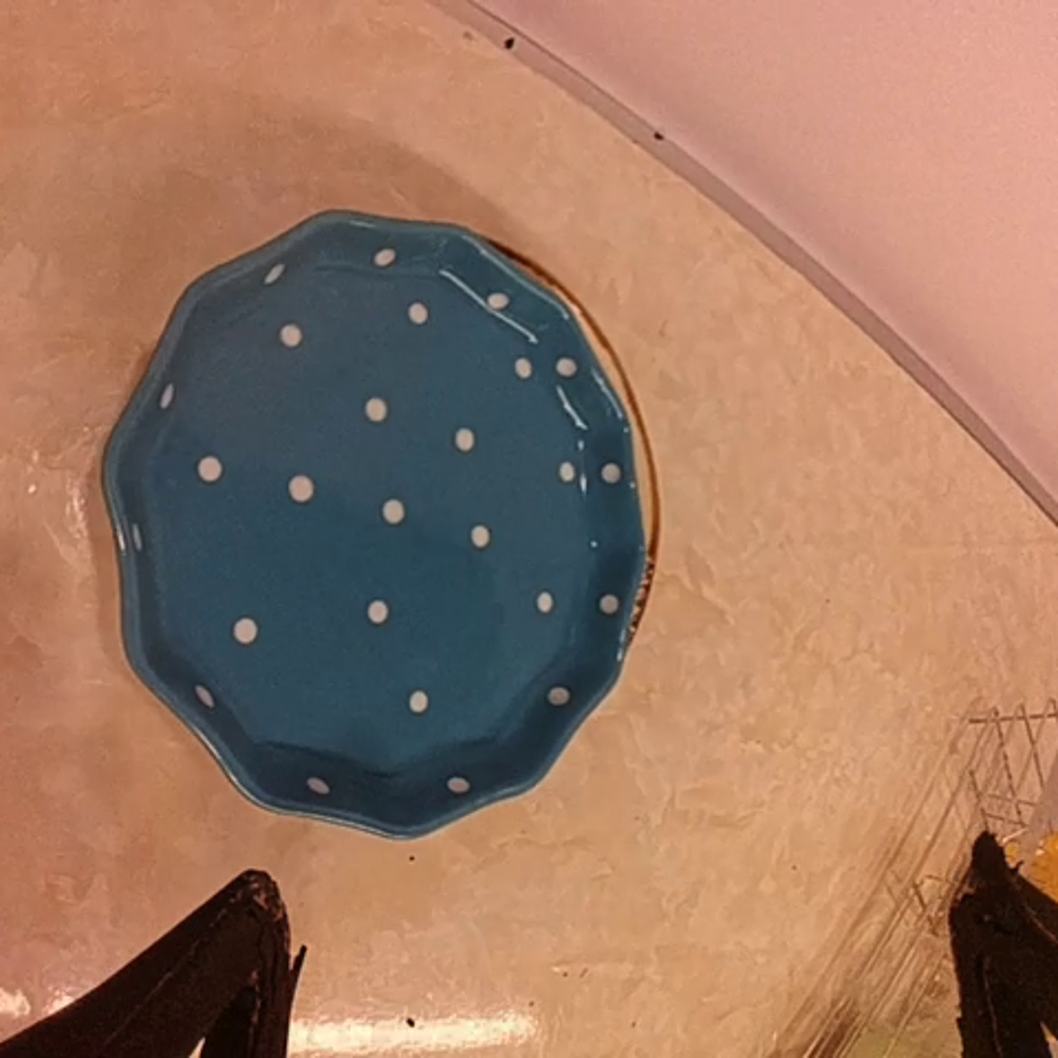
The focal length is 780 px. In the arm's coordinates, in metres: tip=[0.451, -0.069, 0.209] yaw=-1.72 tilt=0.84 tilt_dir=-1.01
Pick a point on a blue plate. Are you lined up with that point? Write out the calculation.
Blue plate: pixel (373, 490)
Where the gripper would land if lowered vertically: (280, 732)
Error right in the picture ≈ 0.034 m
Error up in the picture ≈ 0.073 m
Picture right, in the arm's axes = (cos(yaw), sin(yaw)) = (cos(-1.72), sin(-1.72)) = (-0.149, -0.989)
Picture up, in the arm's axes = (-sin(yaw), cos(yaw)) = (0.989, -0.149)
Move = error right * picture right + error up * picture up = 0.034 * (-0.149, -0.989) + 0.073 * (0.989, -0.149) = (0.067, -0.045) m
Target = tip + move = (0.451, -0.069) + (0.067, -0.045) = (0.518, -0.114) m
Length of the move = sqrt(0.067^2 + (-0.045)^2) = 0.081 m
Lined up (within 0.02 m)? 0.081 >= 0.02, so no
